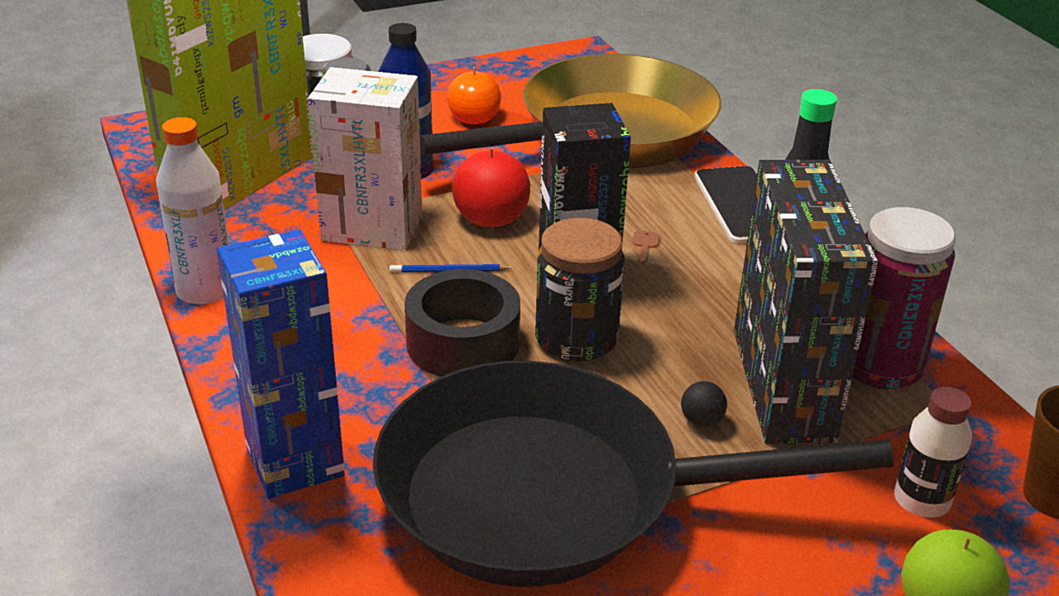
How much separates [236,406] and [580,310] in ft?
1.038

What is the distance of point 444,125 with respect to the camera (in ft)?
5.022

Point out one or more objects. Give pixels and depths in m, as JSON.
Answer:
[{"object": "box", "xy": [366, 157], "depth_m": 1.241}]

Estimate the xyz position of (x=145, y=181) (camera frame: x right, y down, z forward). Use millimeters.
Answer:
(-434, -131, 1406)

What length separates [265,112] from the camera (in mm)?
1361

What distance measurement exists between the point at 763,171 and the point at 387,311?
38.9 centimetres

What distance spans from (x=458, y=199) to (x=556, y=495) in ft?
1.351

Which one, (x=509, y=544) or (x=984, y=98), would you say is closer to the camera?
(x=509, y=544)

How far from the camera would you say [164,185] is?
1149mm

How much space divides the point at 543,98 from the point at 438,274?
17.38 inches

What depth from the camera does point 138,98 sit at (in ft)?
11.425

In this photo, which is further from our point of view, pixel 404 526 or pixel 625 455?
pixel 625 455

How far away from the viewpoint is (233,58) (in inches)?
50.85

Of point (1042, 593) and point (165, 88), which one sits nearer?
point (1042, 593)

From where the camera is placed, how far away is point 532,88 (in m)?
1.529

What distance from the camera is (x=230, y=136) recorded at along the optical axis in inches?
52.26

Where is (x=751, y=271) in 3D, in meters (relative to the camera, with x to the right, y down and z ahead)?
(0.200, -0.024, 1.118)

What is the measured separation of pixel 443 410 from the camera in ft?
3.482
